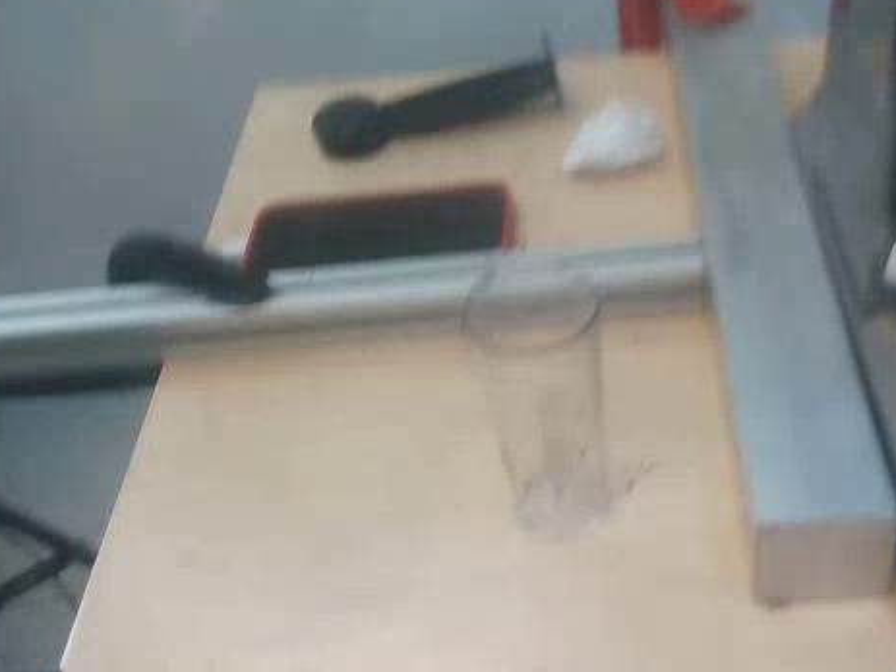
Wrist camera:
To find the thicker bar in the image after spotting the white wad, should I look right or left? right
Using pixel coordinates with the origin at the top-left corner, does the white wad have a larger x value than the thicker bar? no
